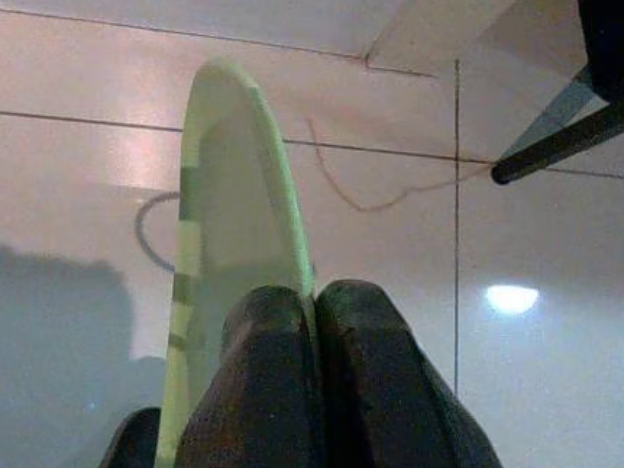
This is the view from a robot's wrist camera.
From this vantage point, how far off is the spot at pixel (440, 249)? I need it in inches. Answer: About 27.0 in.
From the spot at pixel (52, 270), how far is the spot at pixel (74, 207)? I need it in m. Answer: About 0.068 m.
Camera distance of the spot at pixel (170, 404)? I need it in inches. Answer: About 8.5 in.
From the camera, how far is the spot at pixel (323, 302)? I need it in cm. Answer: About 9.0 cm.
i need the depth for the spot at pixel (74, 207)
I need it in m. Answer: About 0.593 m.
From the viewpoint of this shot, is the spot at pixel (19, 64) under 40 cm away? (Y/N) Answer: N.
